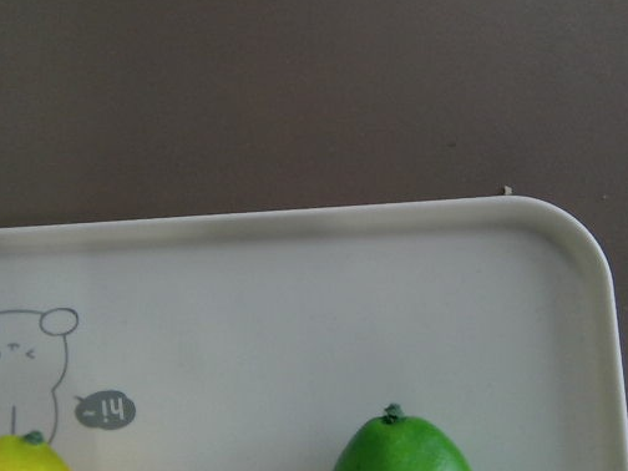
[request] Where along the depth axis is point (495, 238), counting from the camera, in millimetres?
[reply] Somewhere near 227 millimetres.
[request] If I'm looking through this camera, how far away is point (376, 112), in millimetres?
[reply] The depth is 244 millimetres.
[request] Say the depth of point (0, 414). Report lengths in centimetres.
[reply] Depth: 26.2 centimetres.
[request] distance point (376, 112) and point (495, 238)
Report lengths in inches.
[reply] Roughly 2.8 inches in a straight line.
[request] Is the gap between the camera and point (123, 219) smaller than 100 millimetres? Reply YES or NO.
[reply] NO
